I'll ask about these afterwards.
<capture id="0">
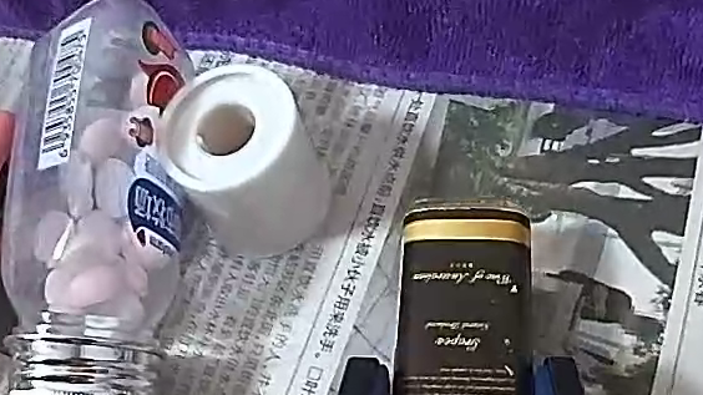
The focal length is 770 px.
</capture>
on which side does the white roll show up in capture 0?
Left
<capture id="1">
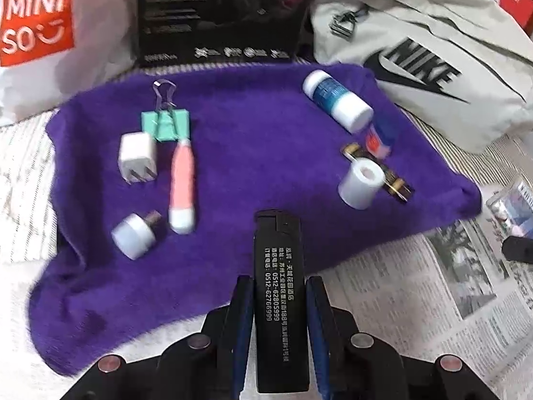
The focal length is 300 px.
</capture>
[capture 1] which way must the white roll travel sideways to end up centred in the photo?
Left
